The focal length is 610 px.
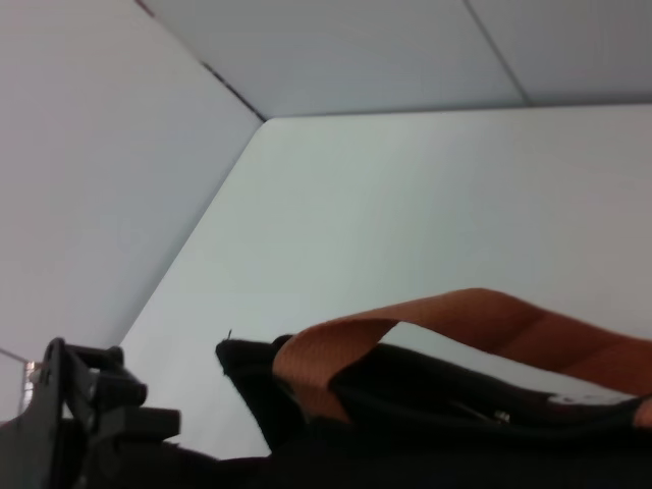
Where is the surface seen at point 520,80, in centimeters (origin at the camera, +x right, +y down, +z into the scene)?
(14.8, -13.0, 49.1)

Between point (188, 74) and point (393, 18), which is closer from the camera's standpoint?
point (393, 18)

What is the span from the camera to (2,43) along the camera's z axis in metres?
0.64

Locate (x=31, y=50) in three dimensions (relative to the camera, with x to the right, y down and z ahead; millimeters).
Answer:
(-318, -206, 656)

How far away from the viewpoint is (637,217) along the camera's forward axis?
15.66 inches

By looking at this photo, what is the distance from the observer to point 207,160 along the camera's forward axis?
807mm

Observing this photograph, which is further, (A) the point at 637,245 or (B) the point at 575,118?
(B) the point at 575,118

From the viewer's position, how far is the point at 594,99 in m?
0.47

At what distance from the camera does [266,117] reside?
82.7 cm

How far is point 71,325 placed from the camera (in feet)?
2.41

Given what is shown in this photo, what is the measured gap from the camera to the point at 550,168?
18.28 inches

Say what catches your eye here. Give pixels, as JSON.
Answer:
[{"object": "zipper", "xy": [499, 414]}]

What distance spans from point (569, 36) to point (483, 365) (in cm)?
22.8

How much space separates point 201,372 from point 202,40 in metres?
0.38

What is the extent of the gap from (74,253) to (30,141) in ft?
0.44

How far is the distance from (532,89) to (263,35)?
0.931 feet

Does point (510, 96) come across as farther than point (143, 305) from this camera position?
No

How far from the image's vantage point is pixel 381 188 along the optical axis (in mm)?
582
